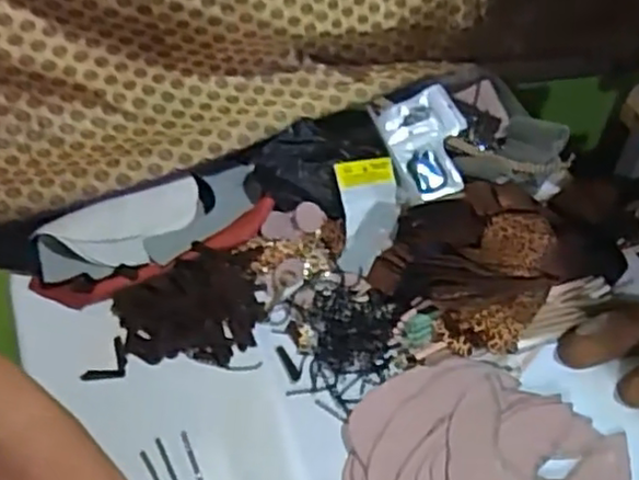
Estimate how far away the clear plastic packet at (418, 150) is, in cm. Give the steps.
Opposite edges: (414, 92), (454, 195)
Actual size: about 13.8 cm
Size in pixels = sqrt((454 - 414)^2 + (195 - 92)^2) = 110 px
Focal length: about 720 px
Depth = focal length * actual size / size in pixels = 720 * 13.8 / 110 = 90.3 cm
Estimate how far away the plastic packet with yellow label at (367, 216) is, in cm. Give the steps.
Opposite edges: (360, 160), (366, 275)
Actual size: about 13.3 cm
Size in pixels = sqrt((366 - 360)^2 + (275 - 160)^2) = 115 px
Depth = focal length * actual size / size in pixels = 720 * 13.3 / 115 = 83.3 cm
